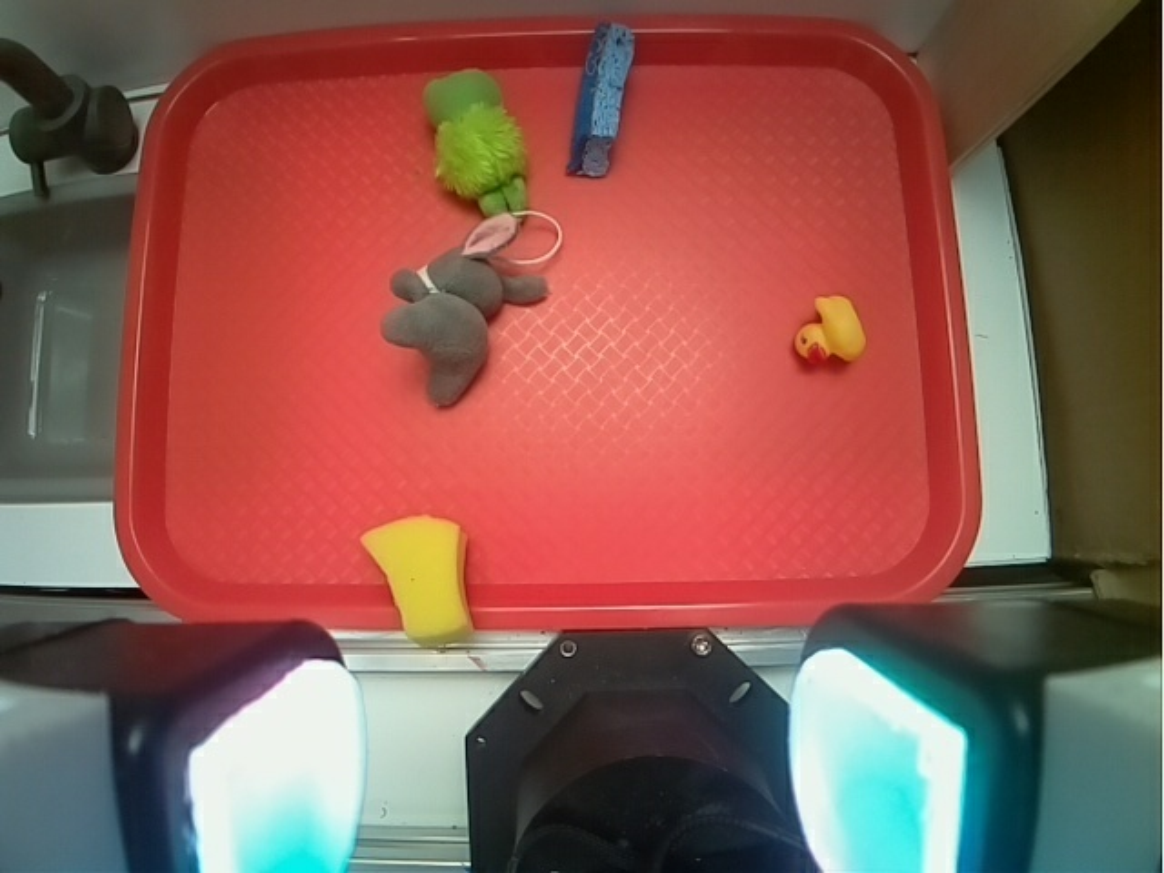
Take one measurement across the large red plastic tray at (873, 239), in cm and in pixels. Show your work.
Physical span ~ 41.6 cm
Edges: (126, 334), (962, 318)
Span in pixels = sqrt((962 - 126)**2 + (334 - 318)**2) = 836 px
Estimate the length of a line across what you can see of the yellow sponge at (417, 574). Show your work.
Physical span ~ 5.6 cm
Edges: (409, 517), (429, 644)
Span in pixels = sqrt((429 - 409)**2 + (644 - 517)**2) = 129 px
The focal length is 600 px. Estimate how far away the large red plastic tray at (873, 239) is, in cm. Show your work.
Distance from the camera = focal length * physical span / span in pixels = 600 * 41.6 / 836 = 29.9 cm
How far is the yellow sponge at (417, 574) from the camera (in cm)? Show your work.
Distance from the camera = focal length * physical span / span in pixels = 600 * 5.6 / 129 = 26.0 cm
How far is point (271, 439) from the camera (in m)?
0.30
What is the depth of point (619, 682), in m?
0.27
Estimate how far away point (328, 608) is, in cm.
27.8
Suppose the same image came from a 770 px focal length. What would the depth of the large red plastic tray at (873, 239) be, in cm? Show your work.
Distance from the camera = focal length * physical span / span in pixels = 770 * 41.6 / 836 = 38.3 cm
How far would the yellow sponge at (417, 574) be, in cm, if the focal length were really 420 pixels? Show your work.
Distance from the camera = focal length * physical span / span in pixels = 420 * 5.6 / 129 = 18.2 cm
